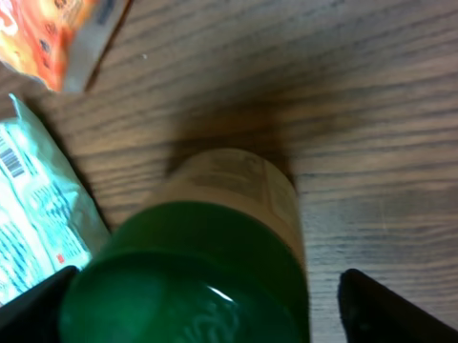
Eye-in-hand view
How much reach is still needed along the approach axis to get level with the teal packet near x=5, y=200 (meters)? 0.061
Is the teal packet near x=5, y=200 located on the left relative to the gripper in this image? yes
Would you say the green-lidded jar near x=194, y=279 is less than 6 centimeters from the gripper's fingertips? yes
